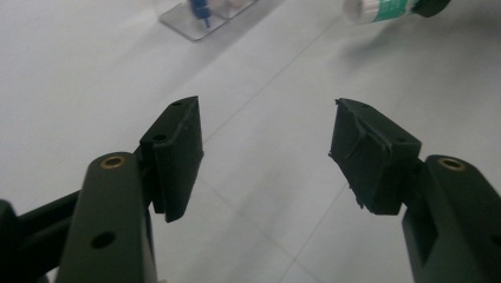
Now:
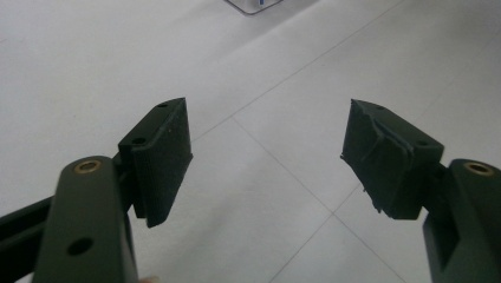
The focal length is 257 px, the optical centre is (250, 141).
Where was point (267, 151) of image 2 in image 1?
[224, 197]
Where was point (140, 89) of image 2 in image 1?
[86, 145]
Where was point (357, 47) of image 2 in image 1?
[311, 62]
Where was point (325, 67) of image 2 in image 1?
[279, 90]
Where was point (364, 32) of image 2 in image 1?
[318, 43]
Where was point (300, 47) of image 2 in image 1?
[252, 70]
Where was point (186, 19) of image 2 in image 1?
[130, 55]
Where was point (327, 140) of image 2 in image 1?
[286, 175]
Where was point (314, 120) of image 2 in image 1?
[271, 153]
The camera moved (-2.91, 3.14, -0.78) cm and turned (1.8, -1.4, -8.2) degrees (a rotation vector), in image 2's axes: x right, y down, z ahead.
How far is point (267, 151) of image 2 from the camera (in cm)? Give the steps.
Same point in image 1: (224, 197)
Lens distortion: small
With the camera's turn undone = (224, 197) rotated by (-1.8, 1.4, 8.2) degrees = (222, 201)
Shift in y = 201 − 151 = 50 px
Pixels from centre = 201 − 141 = 60 px
Depth = (focal length × move down − pixels from centre × move ahead) / shift = (257 × 3.14 − 60 × (-0.78)) / 50 = (806.98 − (-46.8)) / 50 = 853.78 / 50 = 17.1 cm
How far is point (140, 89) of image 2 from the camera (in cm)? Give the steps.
Same point in image 1: (86, 145)
Lens distortion: small
With the camera's turn undone = (86, 145) rotated by (-1.8, 1.4, 8.2) degrees = (95, 130)
Shift in x = 95 − 140 = -45 px
Pixels from centre = 95 − 250 = -155 px
Depth = (focal length × move right − pixels from centre × move ahead) / shift = (257 × (-2.91) − (-155) × (-0.78)) / (-45) = (-747.87 − 120.9) / (-45) = -868.77 / (-45) = 19.3 cm
